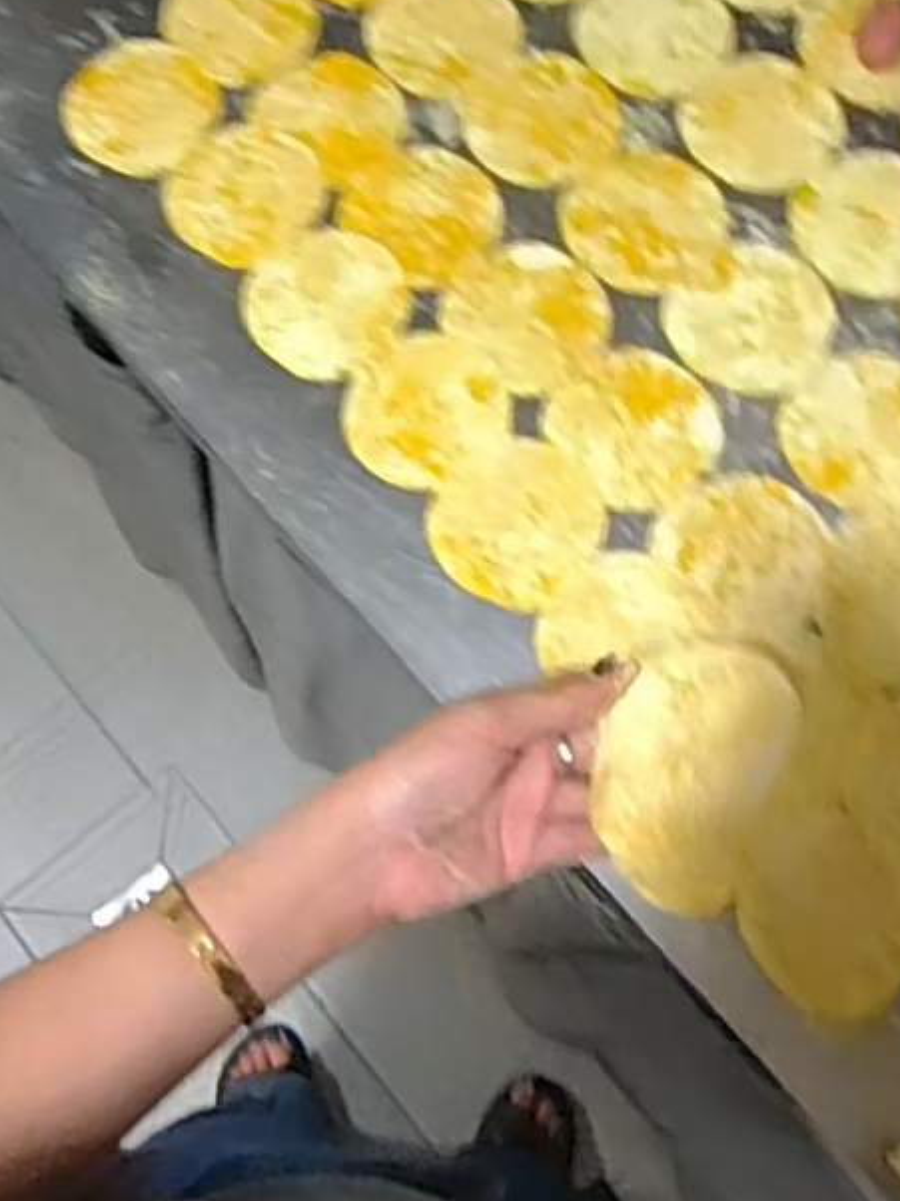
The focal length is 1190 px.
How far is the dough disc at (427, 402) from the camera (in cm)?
59.8
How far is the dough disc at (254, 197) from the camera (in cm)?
64.4
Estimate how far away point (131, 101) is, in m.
0.661
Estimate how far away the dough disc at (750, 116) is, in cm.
64.2
